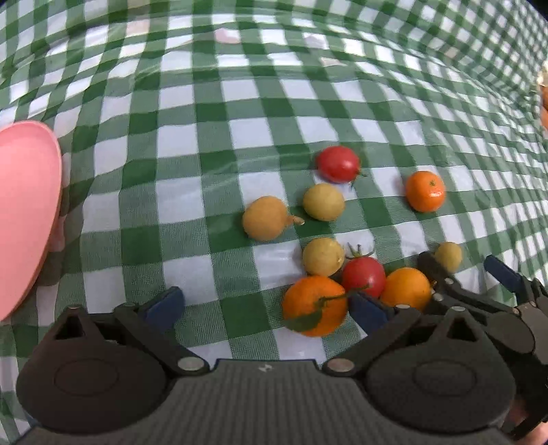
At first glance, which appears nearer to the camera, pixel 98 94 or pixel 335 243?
pixel 335 243

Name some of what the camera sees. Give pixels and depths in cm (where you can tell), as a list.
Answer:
- pink plate (24,212)
- leaf (309,321): 13.2 cm

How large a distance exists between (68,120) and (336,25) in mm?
386

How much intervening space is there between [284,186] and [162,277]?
0.10 meters

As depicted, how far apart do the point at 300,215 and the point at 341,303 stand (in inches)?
2.67

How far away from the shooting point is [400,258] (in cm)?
17.5

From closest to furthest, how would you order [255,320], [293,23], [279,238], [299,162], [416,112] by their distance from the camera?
[255,320] < [279,238] < [299,162] < [416,112] < [293,23]

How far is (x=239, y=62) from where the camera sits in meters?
0.23

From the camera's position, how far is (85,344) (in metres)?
0.06

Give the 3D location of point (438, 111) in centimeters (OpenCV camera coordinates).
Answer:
(23.1, -15.8, 25.9)

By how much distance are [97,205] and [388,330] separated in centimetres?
18.7

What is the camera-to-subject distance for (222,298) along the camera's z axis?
14.6 centimetres

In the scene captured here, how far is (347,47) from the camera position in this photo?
272 mm

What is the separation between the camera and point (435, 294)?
5.28 inches

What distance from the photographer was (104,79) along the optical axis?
0.630 ft

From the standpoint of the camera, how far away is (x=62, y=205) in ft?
0.49

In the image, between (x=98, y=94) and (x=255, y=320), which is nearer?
(x=255, y=320)

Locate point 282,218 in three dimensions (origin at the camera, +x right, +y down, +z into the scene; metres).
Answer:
(0.009, -0.006, 0.152)
